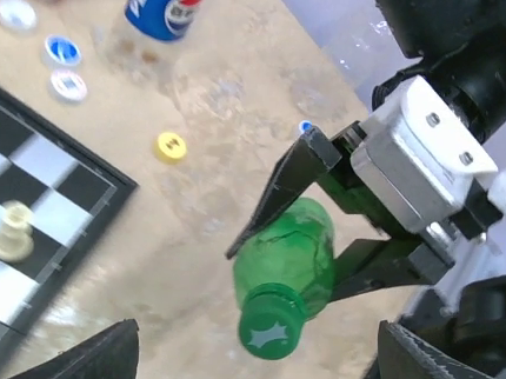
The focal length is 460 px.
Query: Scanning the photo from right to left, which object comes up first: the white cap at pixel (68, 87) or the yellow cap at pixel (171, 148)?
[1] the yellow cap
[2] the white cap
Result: [1] the yellow cap
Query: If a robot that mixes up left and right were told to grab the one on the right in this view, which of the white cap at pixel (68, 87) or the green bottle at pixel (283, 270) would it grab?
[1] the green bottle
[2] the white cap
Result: [2] the white cap
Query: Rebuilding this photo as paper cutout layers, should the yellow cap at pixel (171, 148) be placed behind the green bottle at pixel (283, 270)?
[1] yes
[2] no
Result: [1] yes
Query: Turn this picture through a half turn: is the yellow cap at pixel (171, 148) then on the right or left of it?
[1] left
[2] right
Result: [2] right
